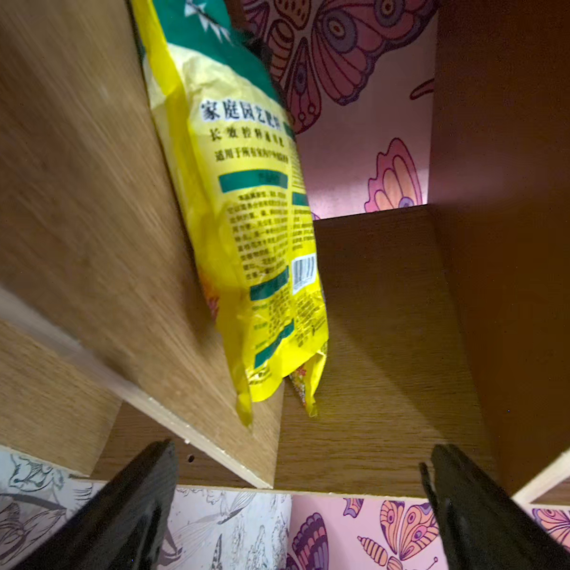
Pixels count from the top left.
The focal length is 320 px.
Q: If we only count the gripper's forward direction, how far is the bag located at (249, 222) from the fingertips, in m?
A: 0.054 m
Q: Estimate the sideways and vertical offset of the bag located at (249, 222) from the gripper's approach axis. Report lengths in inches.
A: left: 0.8 in, up: 2.0 in
